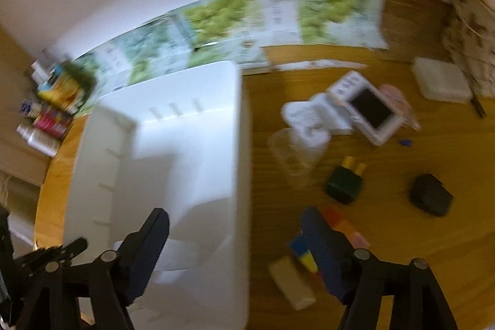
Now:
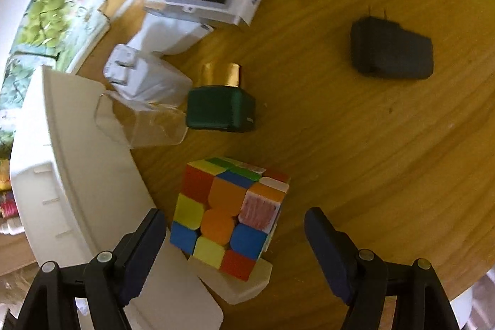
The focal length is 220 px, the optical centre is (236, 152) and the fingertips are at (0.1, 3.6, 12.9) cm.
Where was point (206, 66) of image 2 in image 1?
[348, 156]
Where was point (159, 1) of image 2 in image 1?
[339, 98]
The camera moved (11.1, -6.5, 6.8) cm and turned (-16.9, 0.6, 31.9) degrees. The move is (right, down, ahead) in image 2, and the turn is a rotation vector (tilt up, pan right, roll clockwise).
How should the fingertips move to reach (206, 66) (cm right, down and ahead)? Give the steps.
Match in image 1: (348, 156)
Lens distortion: too large to triangulate
Depth by eye ≈ 13.8 cm
Right of the camera ≈ -2.0 cm
Down from the camera ≈ -5.7 cm
Offset = (right, down, depth) - fingertips = (-2.0, -5.7, 13.8) - (0.1, 3.6, 12.9) = (-2.1, -9.3, 0.9) cm
If I closed now, would that point be between the fingertips? no
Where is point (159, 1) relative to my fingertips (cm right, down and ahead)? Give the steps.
Match in image 1: (339, 98)
Lens distortion: too large to triangulate
Depth by eye ≈ 13.4 cm
Right of the camera ≈ -6.0 cm
Down from the camera ≈ -11.7 cm
Offset = (right, down, depth) - fingertips = (-6.0, -11.7, 13.4) - (0.1, 3.6, 12.9) = (-6.1, -15.3, 0.5) cm
If I closed now, would that point be between the fingertips? no
